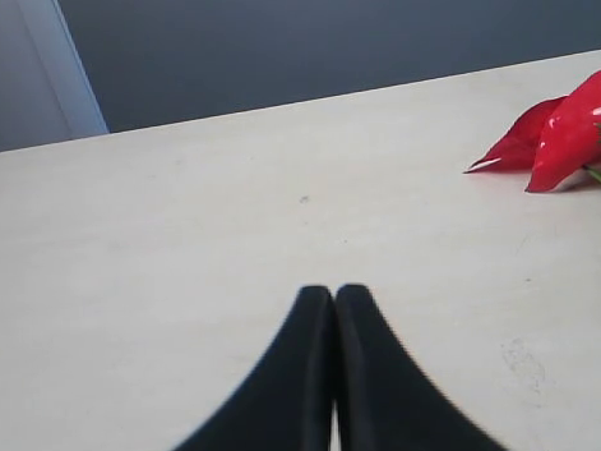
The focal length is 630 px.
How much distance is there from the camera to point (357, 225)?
0.493 meters

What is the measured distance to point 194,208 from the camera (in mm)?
562

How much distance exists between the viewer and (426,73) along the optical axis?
43.06 inches

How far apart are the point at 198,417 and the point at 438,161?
0.999 ft

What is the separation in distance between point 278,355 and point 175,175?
1.792ft

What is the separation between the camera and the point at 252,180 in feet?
1.913

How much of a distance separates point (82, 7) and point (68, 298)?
69.3cm

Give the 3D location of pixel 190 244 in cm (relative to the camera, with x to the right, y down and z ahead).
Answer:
(-8.9, 1.5, 51.6)

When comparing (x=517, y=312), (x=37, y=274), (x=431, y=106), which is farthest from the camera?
(x=431, y=106)

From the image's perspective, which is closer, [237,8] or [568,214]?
[568,214]

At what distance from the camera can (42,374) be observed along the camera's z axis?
1.398 ft

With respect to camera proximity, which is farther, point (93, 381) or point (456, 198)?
point (456, 198)

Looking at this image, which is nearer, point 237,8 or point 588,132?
point 588,132

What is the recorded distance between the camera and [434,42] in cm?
105.6

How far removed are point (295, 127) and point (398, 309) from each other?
1.002ft

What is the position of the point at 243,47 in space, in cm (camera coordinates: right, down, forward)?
(-9.8, -30.3, 105.4)

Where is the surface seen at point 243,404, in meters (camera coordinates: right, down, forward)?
(-0.007, 0.022, 0.080)

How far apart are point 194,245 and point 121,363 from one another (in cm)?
12.1

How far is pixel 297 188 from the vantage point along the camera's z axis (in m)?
0.558

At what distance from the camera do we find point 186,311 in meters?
0.449

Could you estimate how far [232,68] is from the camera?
1.075 m

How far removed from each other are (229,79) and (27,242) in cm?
59.6

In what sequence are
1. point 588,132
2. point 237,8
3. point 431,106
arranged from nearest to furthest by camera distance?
point 588,132
point 431,106
point 237,8
